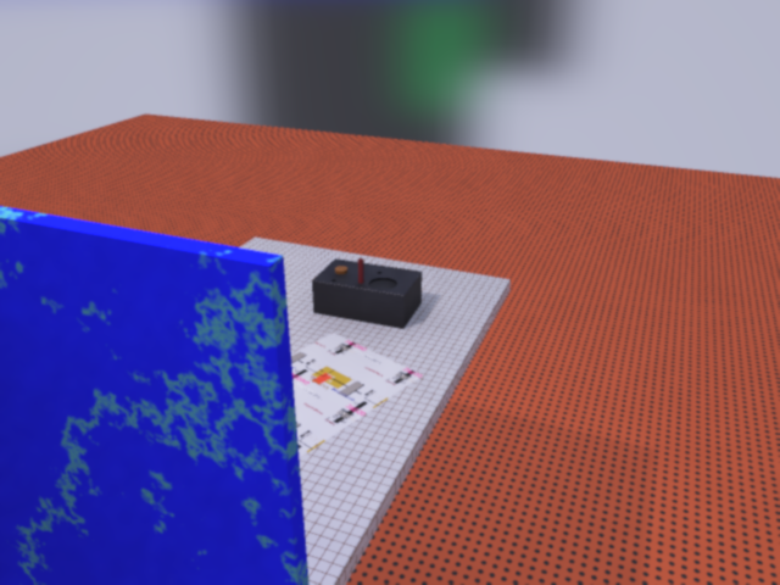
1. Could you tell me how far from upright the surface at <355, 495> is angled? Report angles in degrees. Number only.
90
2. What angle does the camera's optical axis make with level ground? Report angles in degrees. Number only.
27
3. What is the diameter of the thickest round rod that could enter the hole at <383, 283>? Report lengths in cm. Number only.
5.3
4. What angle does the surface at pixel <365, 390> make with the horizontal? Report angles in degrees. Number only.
0
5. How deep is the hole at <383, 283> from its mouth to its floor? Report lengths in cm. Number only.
0.5
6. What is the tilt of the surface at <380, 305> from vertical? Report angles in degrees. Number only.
0
